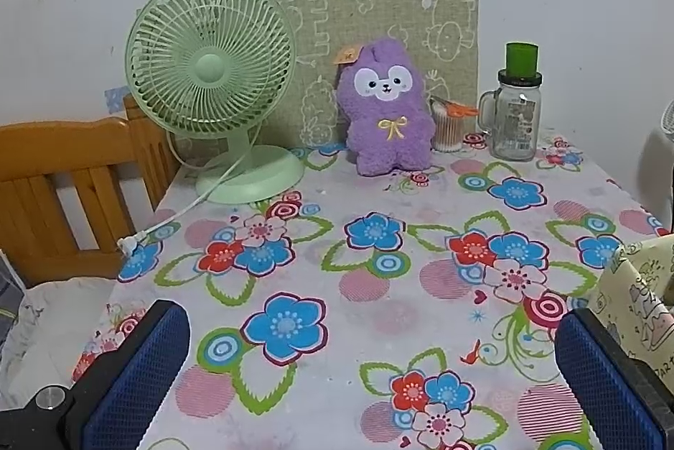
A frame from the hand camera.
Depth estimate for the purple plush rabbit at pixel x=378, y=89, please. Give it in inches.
26.7
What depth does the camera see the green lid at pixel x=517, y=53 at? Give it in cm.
64.3
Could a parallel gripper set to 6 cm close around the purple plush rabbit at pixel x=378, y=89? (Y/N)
N
